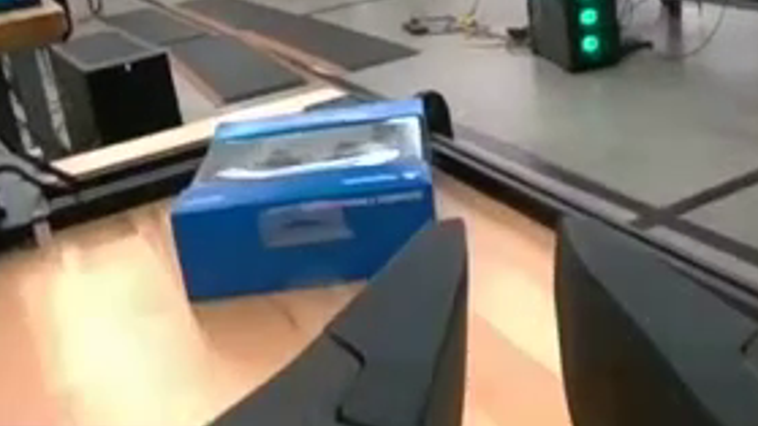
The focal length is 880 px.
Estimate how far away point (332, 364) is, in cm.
6.8
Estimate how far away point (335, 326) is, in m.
0.074
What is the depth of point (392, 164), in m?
0.600
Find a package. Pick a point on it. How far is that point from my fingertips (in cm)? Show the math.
Where the fingertips would meet: pixel (512, 256), depth ≈ 10.9 cm
Package: pixel (302, 199), depth ≈ 57.2 cm
Ahead = object depth - fingertip depth = 57.2 - 10.9 = 46.3 cm
Right of the fingertips ≈ -9.2 cm
Down from the fingertips ≈ 4.2 cm
Distance = sqrt(ahead^2 + right^2 + down^2) = sqrt(46.3^2 + (-9.2)^2 + 4.2^2) = 47.4 cm
